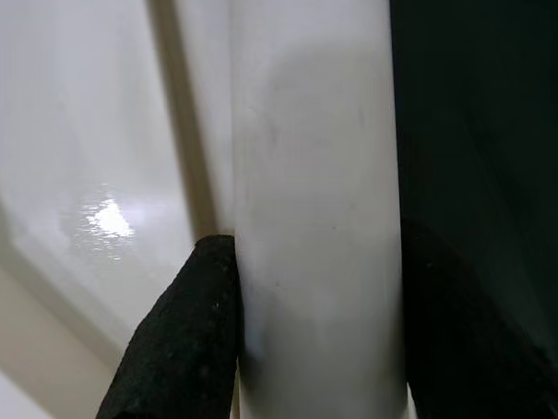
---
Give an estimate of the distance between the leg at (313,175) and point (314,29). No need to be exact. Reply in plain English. Approximately 3 cm.
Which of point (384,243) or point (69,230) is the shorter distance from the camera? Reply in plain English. Point (384,243) sits closer.
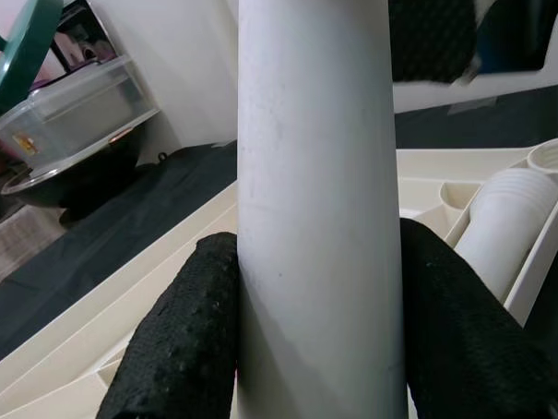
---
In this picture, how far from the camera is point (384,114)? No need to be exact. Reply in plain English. Somewhere near 8 cm.
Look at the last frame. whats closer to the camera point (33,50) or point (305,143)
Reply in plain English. Point (305,143) is the nearer one.
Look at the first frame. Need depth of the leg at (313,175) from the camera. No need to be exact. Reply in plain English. Estimated at 7 cm.
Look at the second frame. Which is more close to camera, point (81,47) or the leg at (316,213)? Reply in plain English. The leg at (316,213) is the nearer one.
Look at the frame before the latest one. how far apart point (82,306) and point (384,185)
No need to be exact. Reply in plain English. Approximately 10 cm.
